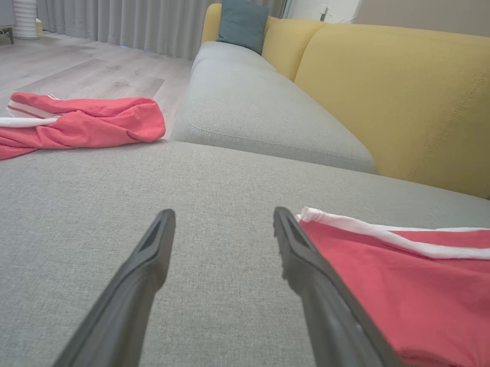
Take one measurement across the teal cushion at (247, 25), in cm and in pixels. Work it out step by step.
Physical span ≈ 42.9 cm
Edges: (220, 21), (264, 29)
Span in pixels = √((264 - 220)² + (29 - 21)²) = 45 px
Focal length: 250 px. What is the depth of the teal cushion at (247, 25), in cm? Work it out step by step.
Depth = focal length × physical span / span in pixels = 250 × 42.9 / 45 = 238.3 cm
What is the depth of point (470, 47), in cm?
53.6
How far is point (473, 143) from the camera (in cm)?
56.2
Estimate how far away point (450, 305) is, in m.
0.223
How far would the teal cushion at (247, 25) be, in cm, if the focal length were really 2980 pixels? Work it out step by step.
Depth = focal length × physical span / span in pixels = 2980 × 42.9 / 45 = 2840.9 cm
